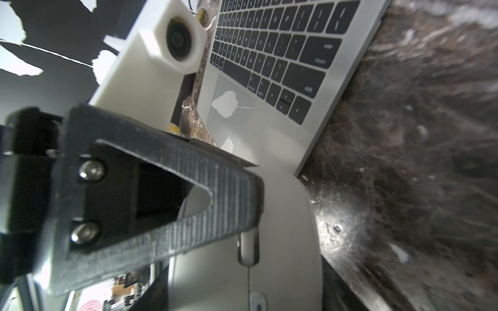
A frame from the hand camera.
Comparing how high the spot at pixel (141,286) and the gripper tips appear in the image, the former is lower.
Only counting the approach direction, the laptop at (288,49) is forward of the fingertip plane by 11 centimetres.
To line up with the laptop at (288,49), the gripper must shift right.
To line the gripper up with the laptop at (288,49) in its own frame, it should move 3 centimetres right and 10 centimetres up.
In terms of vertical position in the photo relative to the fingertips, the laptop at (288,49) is further up.
